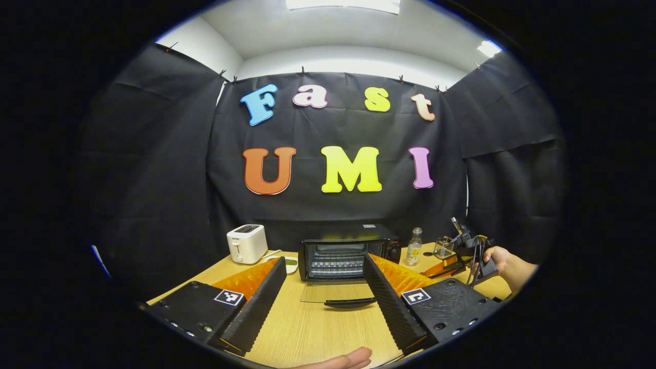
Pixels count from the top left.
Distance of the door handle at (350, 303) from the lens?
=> 321 mm
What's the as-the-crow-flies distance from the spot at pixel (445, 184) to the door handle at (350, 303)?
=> 947 mm
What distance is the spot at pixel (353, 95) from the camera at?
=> 891 mm
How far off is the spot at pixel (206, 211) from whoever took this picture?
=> 741 mm
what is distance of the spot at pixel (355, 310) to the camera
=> 325 mm
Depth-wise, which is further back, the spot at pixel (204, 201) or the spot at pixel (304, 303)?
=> The spot at pixel (204, 201)
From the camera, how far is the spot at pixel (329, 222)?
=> 836 mm
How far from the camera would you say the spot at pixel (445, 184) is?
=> 844 mm
